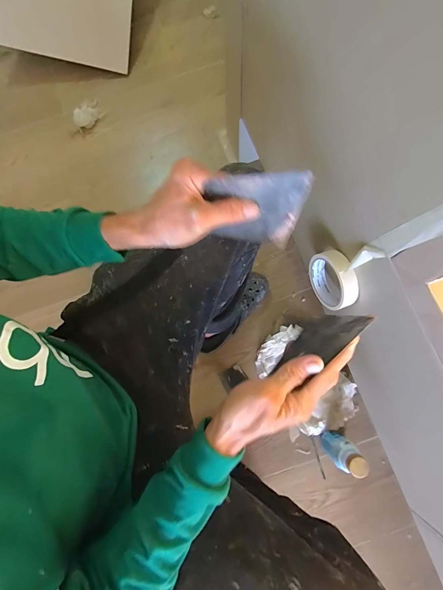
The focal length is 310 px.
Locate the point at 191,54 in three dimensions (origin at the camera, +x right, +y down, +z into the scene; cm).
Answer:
(-10.1, -80.9, 104.8)

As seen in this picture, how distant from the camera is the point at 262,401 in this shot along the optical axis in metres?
0.278

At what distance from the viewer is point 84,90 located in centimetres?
100.4

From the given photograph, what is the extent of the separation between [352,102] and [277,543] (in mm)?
922

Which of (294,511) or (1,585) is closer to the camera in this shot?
(1,585)

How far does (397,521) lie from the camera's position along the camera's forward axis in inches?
28.53

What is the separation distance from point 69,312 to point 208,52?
1028 millimetres

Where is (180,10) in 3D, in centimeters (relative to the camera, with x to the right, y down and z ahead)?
(-14.3, -100.4, 109.8)

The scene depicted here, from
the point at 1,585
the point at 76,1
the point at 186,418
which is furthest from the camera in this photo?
the point at 76,1

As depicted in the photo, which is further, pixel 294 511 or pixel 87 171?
pixel 87 171

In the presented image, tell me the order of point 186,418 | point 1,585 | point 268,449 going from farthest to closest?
point 268,449, point 186,418, point 1,585

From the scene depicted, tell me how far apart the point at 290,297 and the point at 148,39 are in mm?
1007

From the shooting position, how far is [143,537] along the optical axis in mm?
301

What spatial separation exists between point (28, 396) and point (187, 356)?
0.701 ft

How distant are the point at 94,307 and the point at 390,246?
396mm

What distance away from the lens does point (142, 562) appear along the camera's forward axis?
0.288 m

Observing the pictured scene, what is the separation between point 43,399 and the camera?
1.029ft

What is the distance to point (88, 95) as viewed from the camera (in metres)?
0.998

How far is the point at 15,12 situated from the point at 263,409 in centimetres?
158.9

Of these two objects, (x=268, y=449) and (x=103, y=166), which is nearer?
(x=268, y=449)

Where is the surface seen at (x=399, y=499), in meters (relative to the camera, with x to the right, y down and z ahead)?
(0.415, 0.477, 0.728)

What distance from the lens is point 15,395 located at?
0.285 m

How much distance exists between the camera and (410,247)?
0.318 meters
